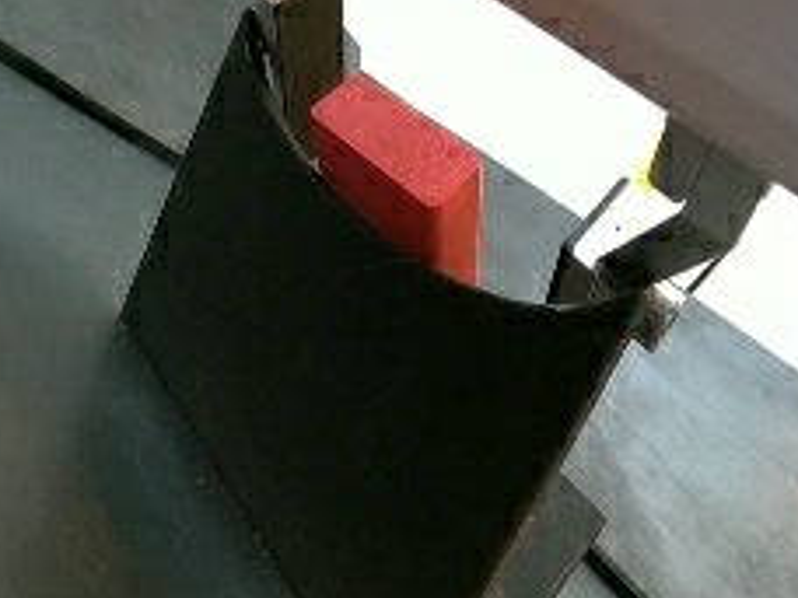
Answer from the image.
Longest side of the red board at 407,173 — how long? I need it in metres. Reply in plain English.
The physical length of the red board at 407,173 comes to roughly 0.044m.
